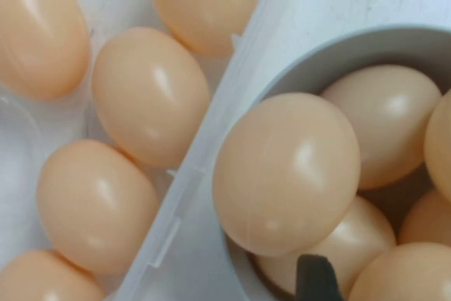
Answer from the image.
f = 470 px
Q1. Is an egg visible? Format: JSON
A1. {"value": true}

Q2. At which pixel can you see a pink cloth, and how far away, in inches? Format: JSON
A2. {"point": null, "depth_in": null}

